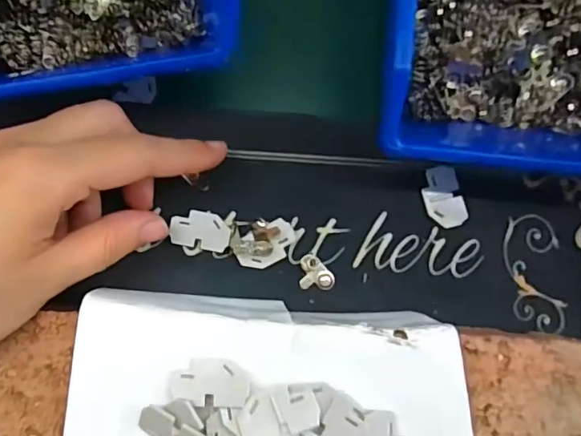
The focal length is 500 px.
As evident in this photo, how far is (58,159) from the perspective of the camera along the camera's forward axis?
0.152 m

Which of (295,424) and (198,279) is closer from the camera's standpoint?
(295,424)

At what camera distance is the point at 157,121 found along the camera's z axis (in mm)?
228

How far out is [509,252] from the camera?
23.5 cm

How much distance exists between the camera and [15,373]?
0.520 ft

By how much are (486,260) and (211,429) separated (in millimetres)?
139

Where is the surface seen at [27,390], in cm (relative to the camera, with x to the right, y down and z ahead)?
(-9.1, 6.0, 15.9)

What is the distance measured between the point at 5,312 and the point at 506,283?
0.659 ft

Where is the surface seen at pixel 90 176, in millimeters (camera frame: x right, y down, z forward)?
(-67, -14, 159)

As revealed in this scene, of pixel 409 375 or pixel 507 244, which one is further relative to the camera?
pixel 507 244

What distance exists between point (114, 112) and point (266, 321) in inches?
3.93

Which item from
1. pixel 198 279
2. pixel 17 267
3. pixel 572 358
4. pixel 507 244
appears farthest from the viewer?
pixel 507 244

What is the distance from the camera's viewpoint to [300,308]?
0.217 metres

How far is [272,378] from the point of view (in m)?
0.167

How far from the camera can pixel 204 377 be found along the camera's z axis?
0.163m

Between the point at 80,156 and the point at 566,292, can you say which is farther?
the point at 566,292

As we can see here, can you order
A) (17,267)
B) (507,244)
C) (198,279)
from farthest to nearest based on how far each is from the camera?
(507,244), (198,279), (17,267)

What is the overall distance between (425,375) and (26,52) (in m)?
0.194

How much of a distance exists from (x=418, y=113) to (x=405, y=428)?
12.1cm

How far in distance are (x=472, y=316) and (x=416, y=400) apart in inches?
2.69

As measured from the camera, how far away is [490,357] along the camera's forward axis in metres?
0.183

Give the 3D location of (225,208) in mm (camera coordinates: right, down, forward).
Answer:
(-29, -4, 219)

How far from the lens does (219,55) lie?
18.7 cm
